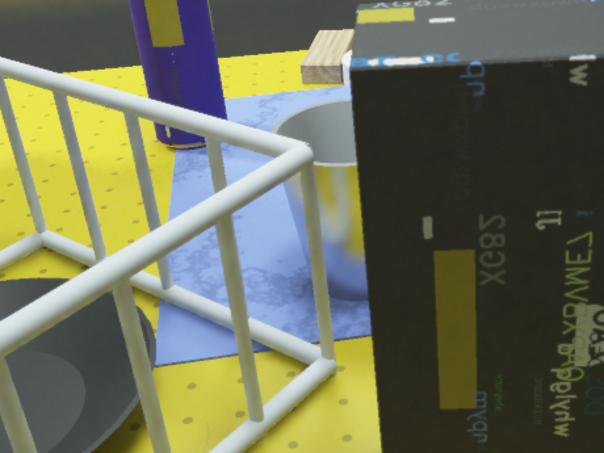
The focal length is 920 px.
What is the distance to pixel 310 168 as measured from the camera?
38.2 cm

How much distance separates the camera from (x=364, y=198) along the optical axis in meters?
0.27

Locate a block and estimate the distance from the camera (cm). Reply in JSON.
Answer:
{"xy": [326, 57], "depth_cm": 75.9}

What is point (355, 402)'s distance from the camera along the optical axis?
421 mm

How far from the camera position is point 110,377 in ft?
1.45

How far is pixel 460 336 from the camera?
0.953ft

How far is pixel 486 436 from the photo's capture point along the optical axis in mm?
311

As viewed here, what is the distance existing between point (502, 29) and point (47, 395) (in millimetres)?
289

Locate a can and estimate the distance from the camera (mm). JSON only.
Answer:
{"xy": [175, 36], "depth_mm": 621}

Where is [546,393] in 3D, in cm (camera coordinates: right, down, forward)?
(8.1, 5.6, 29.9)

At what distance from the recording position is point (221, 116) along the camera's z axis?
667 millimetres

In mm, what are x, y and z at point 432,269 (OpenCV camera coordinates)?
(40, 13, 278)

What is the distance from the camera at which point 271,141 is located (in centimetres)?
38.7
